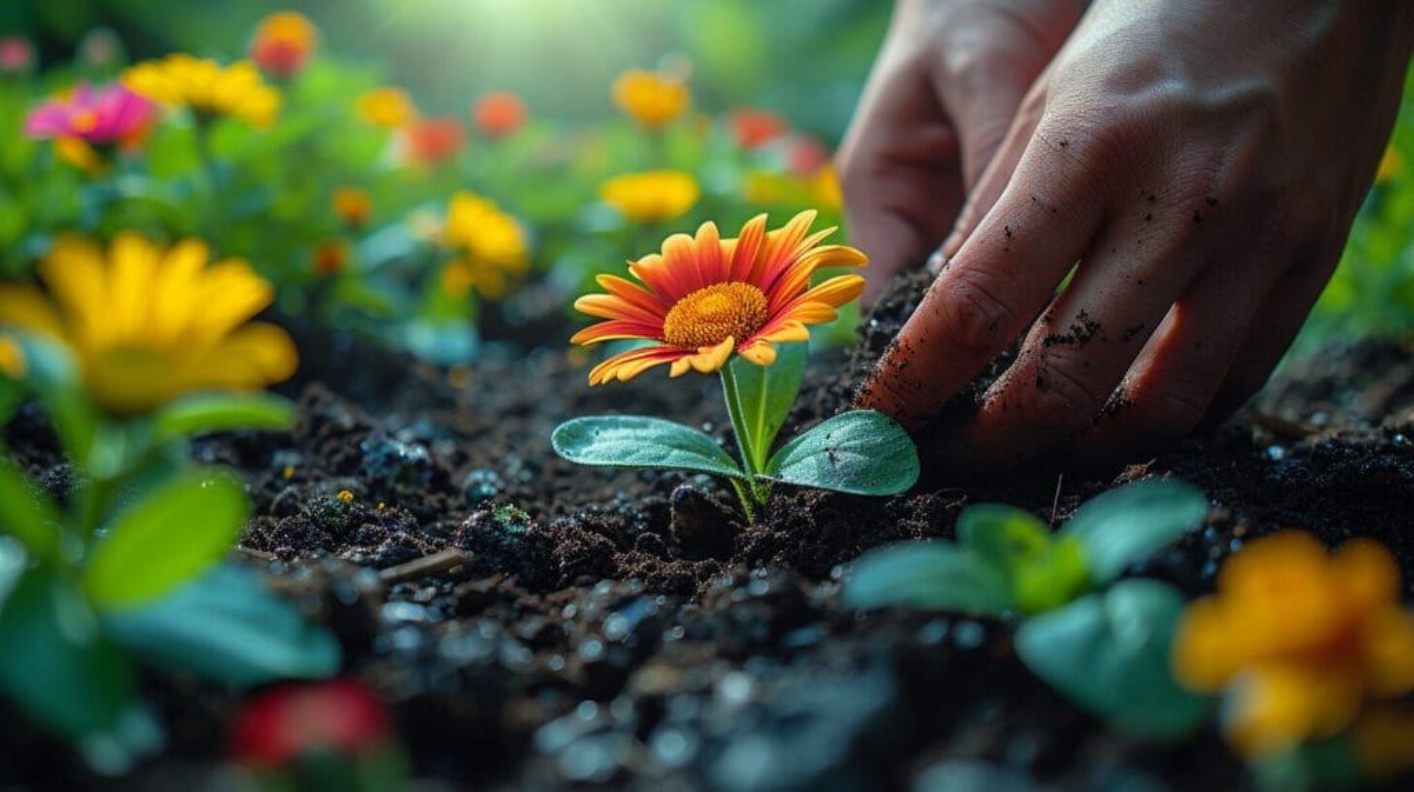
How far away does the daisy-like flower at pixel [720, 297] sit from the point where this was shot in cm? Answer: 44.7 centimetres
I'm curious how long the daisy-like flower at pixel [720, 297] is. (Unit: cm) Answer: 7.6 centimetres
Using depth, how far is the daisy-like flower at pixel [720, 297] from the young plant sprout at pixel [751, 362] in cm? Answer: 3.1 centimetres
